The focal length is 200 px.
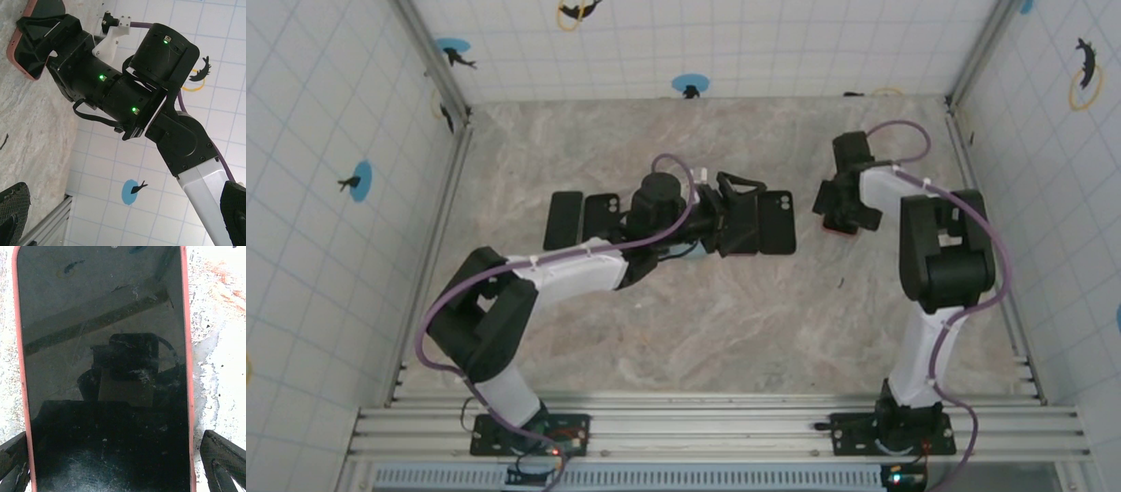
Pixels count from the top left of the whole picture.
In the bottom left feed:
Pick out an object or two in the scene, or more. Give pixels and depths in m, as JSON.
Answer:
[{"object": "phone", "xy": [100, 322], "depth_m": 0.083}]

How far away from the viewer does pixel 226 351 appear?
0.10 metres

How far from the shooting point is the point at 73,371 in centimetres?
8.4

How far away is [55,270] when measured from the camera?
82 millimetres

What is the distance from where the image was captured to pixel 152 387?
8.4 cm

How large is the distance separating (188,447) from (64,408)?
0.06 metres

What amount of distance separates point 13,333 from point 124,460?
7.9cm

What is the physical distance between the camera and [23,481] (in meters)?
0.08

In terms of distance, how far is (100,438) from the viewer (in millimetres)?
85

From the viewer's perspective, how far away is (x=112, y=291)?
0.272 ft

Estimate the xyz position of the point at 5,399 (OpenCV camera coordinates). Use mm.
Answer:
(-59, 15, 97)

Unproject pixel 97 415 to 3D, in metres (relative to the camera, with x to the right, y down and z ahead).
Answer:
(-0.011, 0.019, 0.085)

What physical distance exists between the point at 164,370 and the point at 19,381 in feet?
0.23

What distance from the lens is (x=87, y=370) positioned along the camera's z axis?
0.275ft

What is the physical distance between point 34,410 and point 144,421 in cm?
4.8
